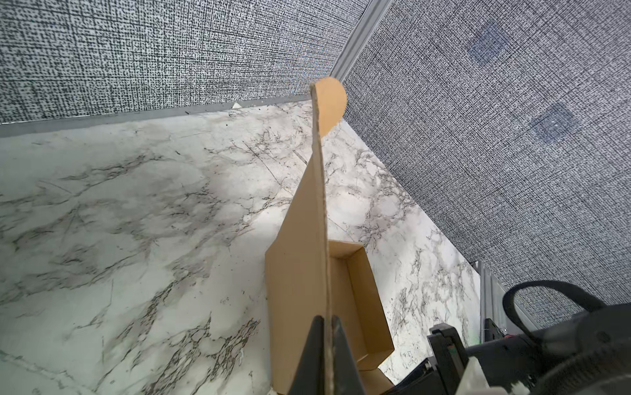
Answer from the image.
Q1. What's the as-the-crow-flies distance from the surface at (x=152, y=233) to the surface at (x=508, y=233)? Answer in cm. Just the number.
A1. 82.9

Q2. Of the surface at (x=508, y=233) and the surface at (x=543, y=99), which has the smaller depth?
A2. surface at (x=543, y=99)

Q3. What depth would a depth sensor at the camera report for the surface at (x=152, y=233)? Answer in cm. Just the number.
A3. 25.3

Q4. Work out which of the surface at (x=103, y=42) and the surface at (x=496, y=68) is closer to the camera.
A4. surface at (x=103, y=42)

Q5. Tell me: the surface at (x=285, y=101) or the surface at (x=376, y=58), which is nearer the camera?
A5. surface at (x=285, y=101)

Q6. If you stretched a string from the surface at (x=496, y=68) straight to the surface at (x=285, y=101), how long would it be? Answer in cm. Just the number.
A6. 50.8

